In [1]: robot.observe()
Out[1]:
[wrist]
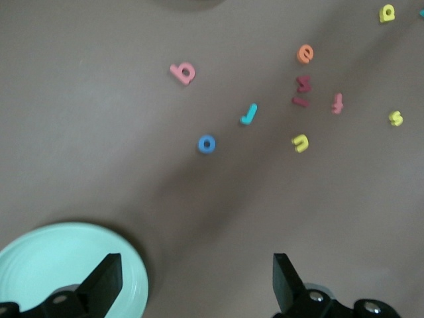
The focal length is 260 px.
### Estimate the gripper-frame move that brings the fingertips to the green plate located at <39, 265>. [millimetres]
left 220 millimetres, down 90 millimetres, forward 165 millimetres

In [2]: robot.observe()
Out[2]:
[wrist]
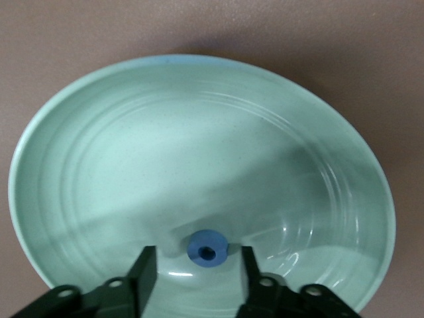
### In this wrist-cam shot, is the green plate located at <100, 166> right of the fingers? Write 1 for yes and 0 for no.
0

